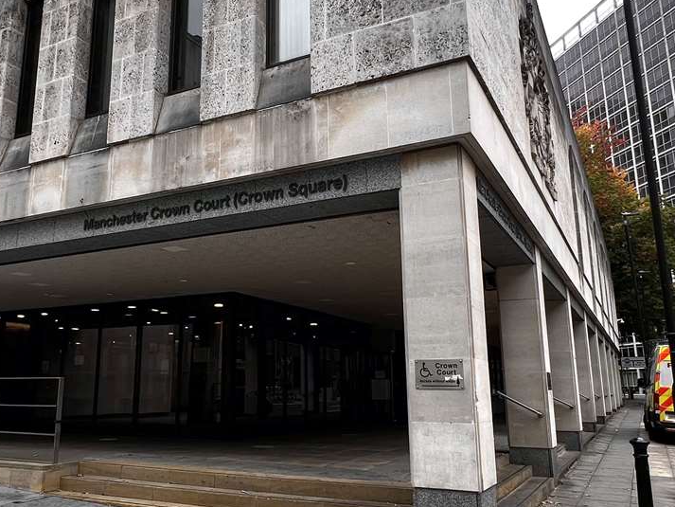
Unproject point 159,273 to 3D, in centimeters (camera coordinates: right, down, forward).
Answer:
(-362, 36, 1403)

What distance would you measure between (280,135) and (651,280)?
1634 inches

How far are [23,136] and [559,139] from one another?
13.4 m

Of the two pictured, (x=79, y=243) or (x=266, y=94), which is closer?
(x=266, y=94)

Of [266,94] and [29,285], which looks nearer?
[266,94]

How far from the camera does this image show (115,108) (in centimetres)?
1032

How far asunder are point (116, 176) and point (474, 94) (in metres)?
5.43

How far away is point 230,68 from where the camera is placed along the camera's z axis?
9.33 m

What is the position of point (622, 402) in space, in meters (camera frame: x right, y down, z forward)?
(19.52, 9.97, 51.39)

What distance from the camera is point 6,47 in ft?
40.2

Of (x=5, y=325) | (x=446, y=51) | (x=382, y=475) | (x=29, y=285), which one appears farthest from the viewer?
(x=5, y=325)

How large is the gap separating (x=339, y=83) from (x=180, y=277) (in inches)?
287

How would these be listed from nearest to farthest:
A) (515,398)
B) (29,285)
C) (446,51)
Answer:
(446,51) → (515,398) → (29,285)

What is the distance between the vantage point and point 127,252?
12.1 meters

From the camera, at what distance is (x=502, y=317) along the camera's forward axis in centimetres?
1321

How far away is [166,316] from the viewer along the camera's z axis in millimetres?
17595

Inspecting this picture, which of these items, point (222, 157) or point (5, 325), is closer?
point (222, 157)

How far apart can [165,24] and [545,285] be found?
10.2 m

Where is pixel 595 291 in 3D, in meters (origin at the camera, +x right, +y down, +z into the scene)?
(10.06, 1.34, 28.58)

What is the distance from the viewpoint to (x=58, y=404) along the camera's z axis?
34.2ft

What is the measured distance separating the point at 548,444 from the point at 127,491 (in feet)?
23.1

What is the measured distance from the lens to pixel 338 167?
8.70m

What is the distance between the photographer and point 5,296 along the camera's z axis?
1692 cm
